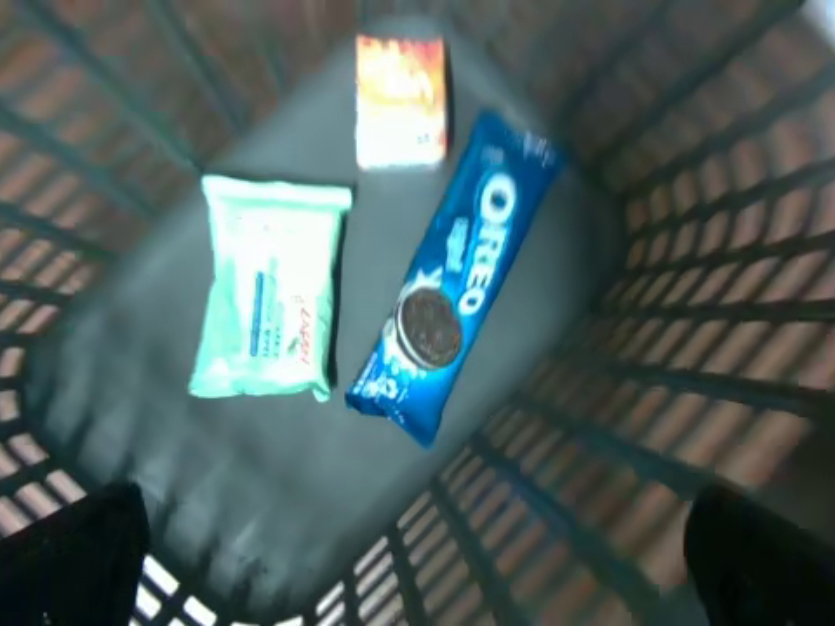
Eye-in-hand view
Input: Keeping the blue Oreo pack visible while masking the mint-green wipes packet near (272,287), from which side of the image should a card slide in: right or left?
Output: left
Input: If the camera image were mistakenly flipped horizontally, would the mint-green wipes packet near (272,287) appear to the right or left of the gripper?
Output: right
